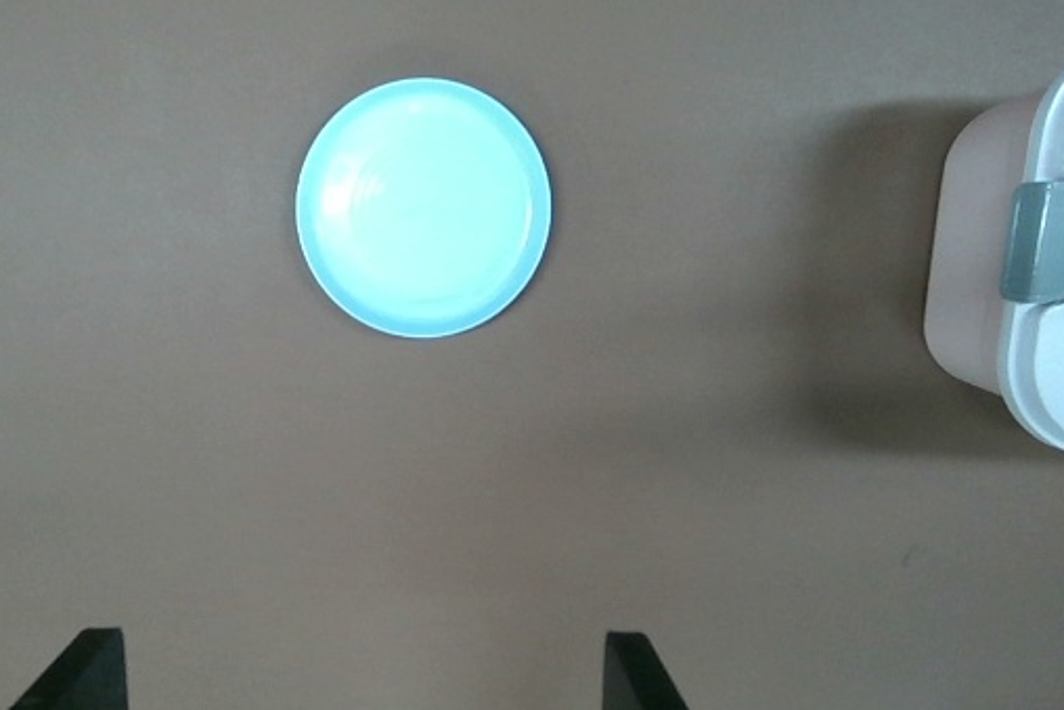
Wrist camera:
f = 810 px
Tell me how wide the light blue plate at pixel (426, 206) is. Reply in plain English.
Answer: Measured across, the light blue plate at pixel (426, 206) comes to 18.3 centimetres.
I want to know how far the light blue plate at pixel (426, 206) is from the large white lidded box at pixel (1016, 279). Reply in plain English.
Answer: Straight-line distance, the light blue plate at pixel (426, 206) to the large white lidded box at pixel (1016, 279): 36.5 centimetres.
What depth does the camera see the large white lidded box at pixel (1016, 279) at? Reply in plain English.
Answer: Seen from the camera, the large white lidded box at pixel (1016, 279) lies at a depth of 44.2 centimetres.
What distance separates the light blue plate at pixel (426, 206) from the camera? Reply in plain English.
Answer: The distance between the lens and the light blue plate at pixel (426, 206) is 59.8 centimetres.
